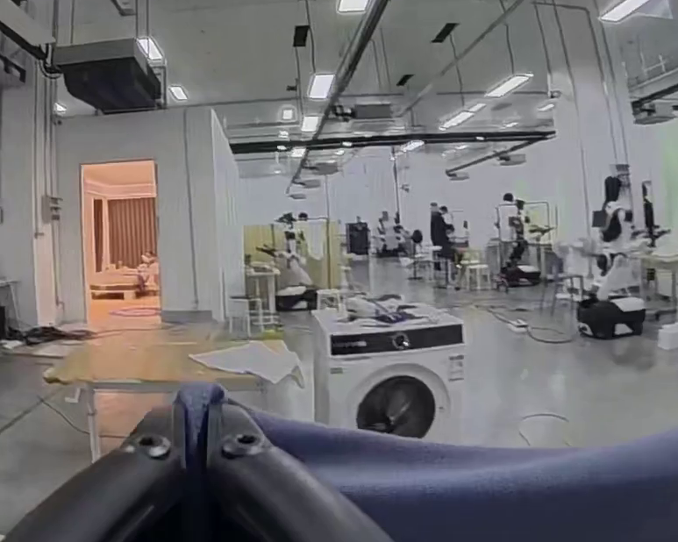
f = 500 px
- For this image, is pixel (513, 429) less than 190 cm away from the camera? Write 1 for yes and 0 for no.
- 0
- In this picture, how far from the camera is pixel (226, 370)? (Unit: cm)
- 187.3 cm or so.
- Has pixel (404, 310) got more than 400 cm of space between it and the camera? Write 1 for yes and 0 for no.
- 0
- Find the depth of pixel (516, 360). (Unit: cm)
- I'd say 445.1 cm.
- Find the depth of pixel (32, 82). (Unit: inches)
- Somewhere near 212.7 in.
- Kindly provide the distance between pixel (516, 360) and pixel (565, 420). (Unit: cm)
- Around 149.1 cm, point to point.
